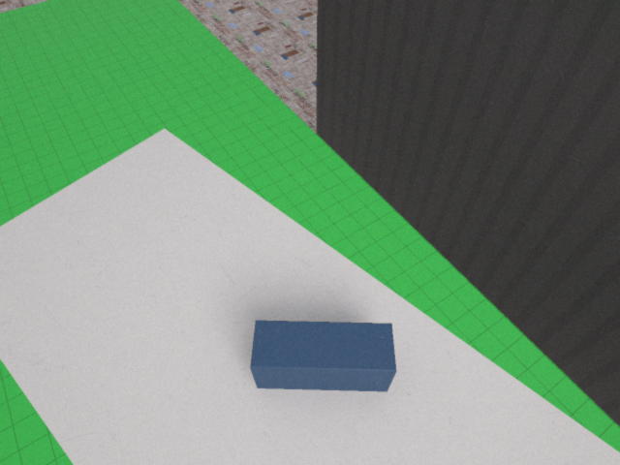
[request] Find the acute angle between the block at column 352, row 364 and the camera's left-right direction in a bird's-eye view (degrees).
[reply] 2 degrees
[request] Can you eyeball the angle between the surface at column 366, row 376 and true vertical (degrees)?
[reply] 0 degrees
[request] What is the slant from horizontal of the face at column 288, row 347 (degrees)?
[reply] 0 degrees
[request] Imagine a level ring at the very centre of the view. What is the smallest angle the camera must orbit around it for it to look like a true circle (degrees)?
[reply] 37 degrees
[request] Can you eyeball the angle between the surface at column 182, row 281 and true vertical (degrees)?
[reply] 90 degrees
